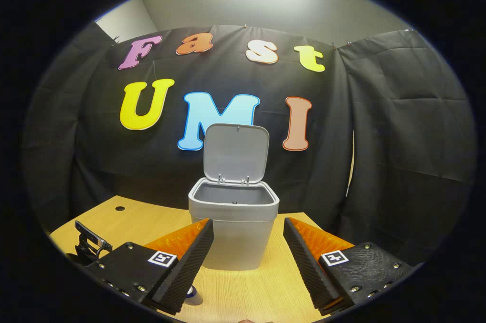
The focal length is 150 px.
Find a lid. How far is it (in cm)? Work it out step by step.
Location: (235, 153)
Opposite edges: (203, 151), (267, 155)
Size in pixels = √((267 - 203)² + (155 - 151)²) = 64 px
Physical size ≈ 19.4 cm
Distance from the camera = focal length · physical size / size in pixels = 150 · 19.4 / 64 = 45.5 cm
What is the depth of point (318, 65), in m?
0.698
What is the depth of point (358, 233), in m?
0.586
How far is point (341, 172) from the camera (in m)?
0.738
